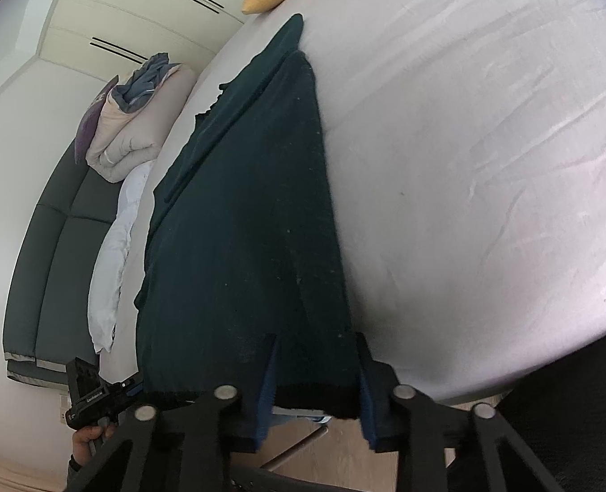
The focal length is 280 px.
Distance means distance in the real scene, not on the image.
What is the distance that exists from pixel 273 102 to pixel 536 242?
0.254m

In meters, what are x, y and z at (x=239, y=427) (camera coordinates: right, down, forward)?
(-0.017, 0.048, 0.060)

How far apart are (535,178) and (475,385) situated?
80mm

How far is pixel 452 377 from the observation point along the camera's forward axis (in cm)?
8.2

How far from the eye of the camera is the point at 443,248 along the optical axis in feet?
0.301

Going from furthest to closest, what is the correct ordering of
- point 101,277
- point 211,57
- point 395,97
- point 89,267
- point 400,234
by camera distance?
1. point 211,57
2. point 89,267
3. point 101,277
4. point 395,97
5. point 400,234

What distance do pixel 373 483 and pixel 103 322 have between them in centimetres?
111.8

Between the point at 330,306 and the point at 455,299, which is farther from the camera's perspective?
the point at 330,306

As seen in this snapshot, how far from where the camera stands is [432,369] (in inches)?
3.37

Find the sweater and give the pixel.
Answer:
[248, 227]

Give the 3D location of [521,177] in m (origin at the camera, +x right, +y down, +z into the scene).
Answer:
(0.078, -0.027, 0.074)

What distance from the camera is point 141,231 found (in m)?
0.796

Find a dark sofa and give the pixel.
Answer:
[51,237]

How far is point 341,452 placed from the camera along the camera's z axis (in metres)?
0.595

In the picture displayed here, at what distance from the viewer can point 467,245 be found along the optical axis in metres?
0.085

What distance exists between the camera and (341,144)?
155 mm

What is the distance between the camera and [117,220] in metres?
1.193

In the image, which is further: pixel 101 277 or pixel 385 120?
pixel 101 277

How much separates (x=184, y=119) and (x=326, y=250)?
99.8cm
